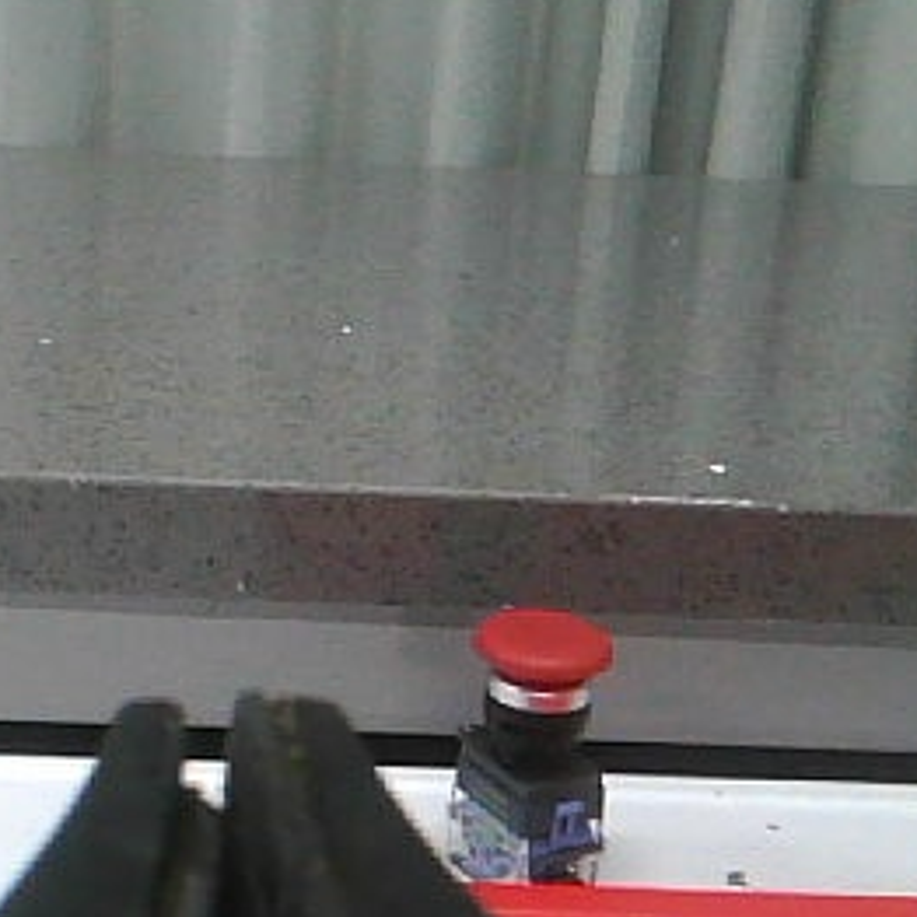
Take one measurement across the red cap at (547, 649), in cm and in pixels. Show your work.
Physical span ≈ 3.6 cm
Opposite edges: (477, 649), (610, 649)
Span in the image = 610 - 477 = 133 px
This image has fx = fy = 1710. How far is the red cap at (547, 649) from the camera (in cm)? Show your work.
Depth = focal length · physical span / span in the image = 1710 · 3.6 / 133 = 46.3 cm
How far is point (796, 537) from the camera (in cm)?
53.0
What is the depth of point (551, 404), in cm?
62.0
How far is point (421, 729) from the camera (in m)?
0.564
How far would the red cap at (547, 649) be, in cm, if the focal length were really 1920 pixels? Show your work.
Depth = focal length · physical span / span in the image = 1920 · 3.6 / 133 = 52.0 cm
